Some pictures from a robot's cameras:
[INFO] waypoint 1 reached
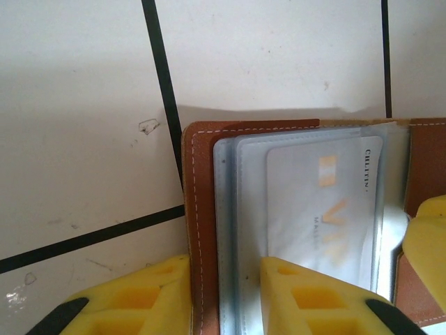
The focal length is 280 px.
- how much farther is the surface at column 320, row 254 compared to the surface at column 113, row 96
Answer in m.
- 0.025 metres
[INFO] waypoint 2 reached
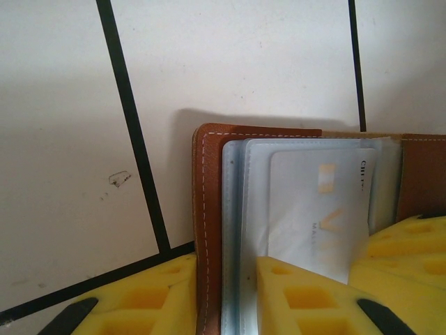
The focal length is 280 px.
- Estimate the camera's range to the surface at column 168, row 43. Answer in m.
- 0.087 metres
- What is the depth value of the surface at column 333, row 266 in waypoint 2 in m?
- 0.111 metres
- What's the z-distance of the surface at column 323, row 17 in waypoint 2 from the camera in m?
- 0.111 metres
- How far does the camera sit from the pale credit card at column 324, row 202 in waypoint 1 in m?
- 0.103 metres
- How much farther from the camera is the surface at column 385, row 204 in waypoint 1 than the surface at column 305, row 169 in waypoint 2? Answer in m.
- 0.022 metres
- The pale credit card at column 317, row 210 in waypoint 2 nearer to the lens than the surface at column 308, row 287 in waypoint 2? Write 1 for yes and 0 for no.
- 0
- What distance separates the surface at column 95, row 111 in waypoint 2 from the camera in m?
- 0.081 metres
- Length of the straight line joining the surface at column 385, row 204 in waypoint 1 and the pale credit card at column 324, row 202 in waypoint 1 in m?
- 0.038 metres
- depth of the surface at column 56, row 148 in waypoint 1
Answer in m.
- 0.078 metres
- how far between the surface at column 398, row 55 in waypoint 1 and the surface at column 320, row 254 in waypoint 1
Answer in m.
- 0.096 metres
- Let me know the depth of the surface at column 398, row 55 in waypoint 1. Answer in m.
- 0.124 metres
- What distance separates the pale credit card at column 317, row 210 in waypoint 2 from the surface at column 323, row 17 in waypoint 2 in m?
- 0.077 metres
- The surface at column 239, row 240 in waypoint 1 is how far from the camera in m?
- 0.090 metres
